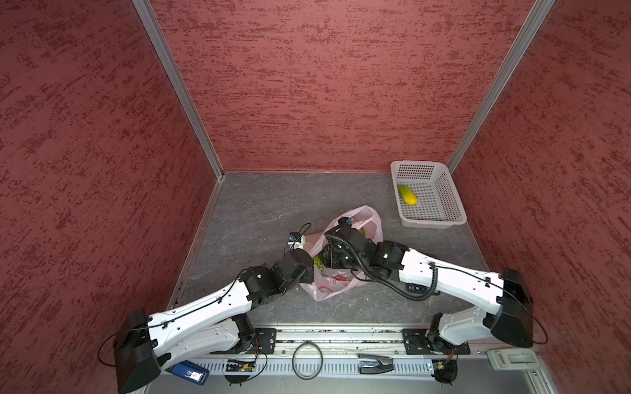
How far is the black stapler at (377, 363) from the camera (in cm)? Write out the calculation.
Physical span ~ 10.1 cm
Edges: (360, 363), (394, 363)
Span in the image = 394 - 360 = 34 px
Focal length ~ 240 px
Depth = focal length * physical span / span in the image = 240 * 10.1 / 34 = 71.3 cm
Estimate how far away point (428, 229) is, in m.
1.030
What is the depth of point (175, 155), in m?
0.900
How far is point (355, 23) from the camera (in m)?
0.755
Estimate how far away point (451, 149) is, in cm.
117.5
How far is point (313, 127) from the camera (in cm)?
106.2
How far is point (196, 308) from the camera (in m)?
0.466
